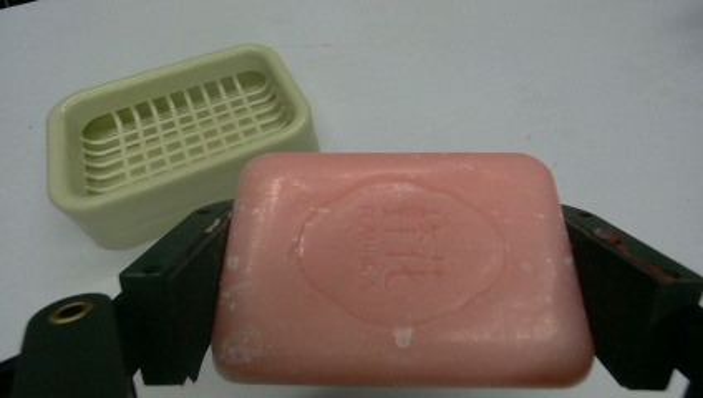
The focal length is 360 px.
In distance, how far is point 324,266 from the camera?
0.074 meters

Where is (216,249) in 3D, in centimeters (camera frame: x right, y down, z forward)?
(-2.9, 1.1, 7.8)

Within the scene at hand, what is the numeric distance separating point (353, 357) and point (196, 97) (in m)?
0.193

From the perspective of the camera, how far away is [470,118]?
0.219 metres

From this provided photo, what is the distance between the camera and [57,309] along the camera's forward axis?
61 mm

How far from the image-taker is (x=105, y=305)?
0.203 ft

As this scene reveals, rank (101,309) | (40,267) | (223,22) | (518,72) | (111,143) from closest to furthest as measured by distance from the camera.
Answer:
(101,309) < (40,267) < (111,143) < (518,72) < (223,22)

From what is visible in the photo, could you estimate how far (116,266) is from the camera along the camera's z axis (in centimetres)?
16.8

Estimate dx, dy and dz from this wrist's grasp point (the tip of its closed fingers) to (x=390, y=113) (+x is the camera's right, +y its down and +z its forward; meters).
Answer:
(0.014, -0.059, 0.109)

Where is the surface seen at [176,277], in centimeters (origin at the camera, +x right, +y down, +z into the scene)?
(-3.1, 1.4, 6.4)

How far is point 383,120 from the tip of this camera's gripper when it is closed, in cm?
12.0

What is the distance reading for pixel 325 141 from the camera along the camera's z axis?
210 mm

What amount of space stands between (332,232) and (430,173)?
0.026 meters

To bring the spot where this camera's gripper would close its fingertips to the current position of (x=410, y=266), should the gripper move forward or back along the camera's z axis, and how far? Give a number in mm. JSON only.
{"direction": "back", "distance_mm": 39}

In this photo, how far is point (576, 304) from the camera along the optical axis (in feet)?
0.236

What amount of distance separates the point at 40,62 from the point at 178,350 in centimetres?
29.8

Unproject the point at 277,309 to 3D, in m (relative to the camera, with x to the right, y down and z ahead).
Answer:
(-0.014, 0.022, 0.071)

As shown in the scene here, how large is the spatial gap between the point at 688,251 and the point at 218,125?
24.2cm

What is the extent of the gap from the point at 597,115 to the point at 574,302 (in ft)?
0.646

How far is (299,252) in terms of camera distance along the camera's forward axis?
7.6cm

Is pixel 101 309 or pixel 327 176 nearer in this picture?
pixel 101 309

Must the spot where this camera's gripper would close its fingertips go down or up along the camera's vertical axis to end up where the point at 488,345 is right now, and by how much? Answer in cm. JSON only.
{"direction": "down", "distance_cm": 2.1}

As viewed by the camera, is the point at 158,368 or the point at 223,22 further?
the point at 223,22

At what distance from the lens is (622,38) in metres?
0.265

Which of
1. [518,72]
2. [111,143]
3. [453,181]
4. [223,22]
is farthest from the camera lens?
[223,22]

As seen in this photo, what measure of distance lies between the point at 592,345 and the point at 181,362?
80 mm
